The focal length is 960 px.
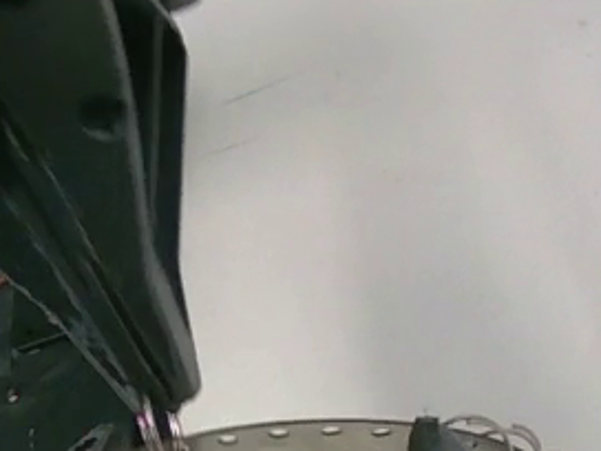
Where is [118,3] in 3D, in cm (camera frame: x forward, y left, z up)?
(17.7, 3.3, 4.0)

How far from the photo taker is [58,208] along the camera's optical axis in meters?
0.165

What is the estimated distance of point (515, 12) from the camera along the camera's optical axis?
578mm

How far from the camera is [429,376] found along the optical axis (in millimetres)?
453

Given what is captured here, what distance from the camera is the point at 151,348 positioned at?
0.629ft

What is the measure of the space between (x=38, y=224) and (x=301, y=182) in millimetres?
400

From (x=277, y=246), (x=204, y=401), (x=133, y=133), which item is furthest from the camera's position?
(x=277, y=246)

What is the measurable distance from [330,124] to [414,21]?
0.088 metres

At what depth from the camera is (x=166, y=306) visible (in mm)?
192

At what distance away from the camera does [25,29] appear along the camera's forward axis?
0.432ft

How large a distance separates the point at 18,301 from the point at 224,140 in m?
0.164

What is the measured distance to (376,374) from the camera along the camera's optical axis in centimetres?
46.5

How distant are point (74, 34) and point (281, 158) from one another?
1.462 ft

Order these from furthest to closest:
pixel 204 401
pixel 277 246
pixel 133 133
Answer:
1. pixel 277 246
2. pixel 204 401
3. pixel 133 133

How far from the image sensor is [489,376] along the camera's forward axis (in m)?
0.441

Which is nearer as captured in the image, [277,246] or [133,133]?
[133,133]

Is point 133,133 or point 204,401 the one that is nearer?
point 133,133

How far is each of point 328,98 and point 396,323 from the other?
176 millimetres

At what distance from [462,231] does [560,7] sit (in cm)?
15.7

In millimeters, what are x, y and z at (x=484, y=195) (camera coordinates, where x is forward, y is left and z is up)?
(505, -96, 14)

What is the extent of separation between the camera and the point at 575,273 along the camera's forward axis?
0.457m

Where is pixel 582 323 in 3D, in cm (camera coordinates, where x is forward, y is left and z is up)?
(44.0, -12.9, -4.6)

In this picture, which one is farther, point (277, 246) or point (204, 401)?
point (277, 246)
